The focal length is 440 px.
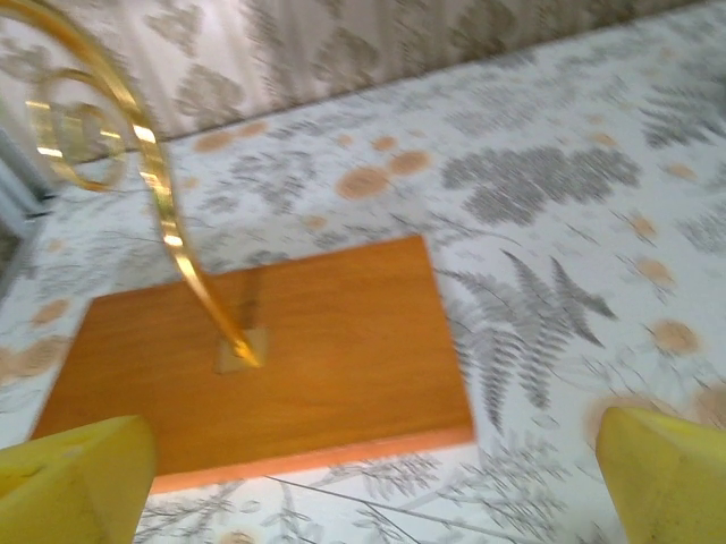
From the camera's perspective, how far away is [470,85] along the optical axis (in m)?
0.417

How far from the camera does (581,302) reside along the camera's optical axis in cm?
23.2

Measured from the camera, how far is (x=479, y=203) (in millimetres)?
299

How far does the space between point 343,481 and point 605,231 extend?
20.4cm

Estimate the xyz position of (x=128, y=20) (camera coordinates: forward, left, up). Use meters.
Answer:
(0.387, 0.211, 0.223)

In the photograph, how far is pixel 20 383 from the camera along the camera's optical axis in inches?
10.33

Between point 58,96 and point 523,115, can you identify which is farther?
point 58,96

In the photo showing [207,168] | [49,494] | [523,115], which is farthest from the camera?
[207,168]

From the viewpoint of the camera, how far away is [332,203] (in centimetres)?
32.8

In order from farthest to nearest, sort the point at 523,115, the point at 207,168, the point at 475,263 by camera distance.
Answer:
the point at 207,168, the point at 523,115, the point at 475,263

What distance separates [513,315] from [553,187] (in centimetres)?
11.3

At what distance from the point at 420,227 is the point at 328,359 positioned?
12.0cm

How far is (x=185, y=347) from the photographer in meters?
0.235

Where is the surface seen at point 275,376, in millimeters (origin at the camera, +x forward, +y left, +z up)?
(214, 44, -50)

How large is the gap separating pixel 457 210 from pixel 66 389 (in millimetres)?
252

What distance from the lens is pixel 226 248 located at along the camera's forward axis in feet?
1.033

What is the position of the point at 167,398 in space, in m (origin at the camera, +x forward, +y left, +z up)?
(0.216, 0.098, -0.062)

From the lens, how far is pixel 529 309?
0.234 metres

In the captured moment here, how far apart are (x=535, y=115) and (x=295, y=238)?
0.223 meters

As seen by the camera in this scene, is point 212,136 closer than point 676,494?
No

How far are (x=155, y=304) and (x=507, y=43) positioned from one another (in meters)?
0.422

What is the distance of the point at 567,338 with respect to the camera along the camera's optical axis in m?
0.219

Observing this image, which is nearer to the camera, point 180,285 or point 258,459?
point 258,459
